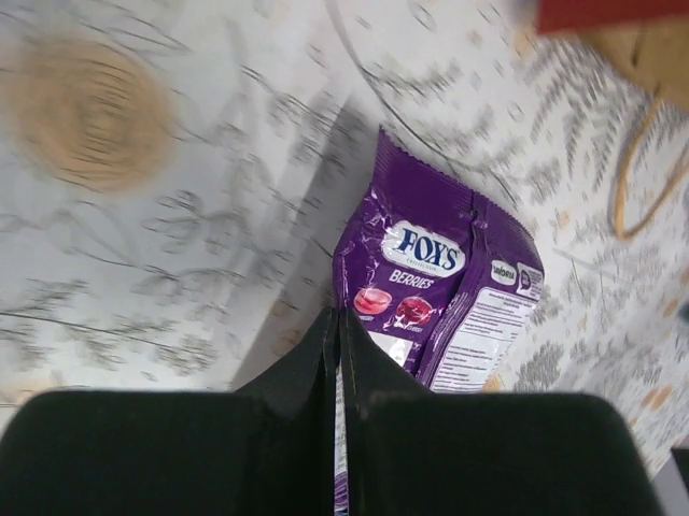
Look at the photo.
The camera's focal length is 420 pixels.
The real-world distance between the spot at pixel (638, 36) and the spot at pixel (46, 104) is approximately 245 mm.
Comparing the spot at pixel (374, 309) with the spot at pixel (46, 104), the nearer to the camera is the spot at pixel (46, 104).
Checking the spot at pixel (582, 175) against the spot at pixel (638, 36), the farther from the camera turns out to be the spot at pixel (582, 175).
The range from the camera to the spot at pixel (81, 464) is 31 mm.
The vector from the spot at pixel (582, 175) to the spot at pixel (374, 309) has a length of 160 mm.
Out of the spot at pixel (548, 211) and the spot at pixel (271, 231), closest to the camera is the spot at pixel (271, 231).
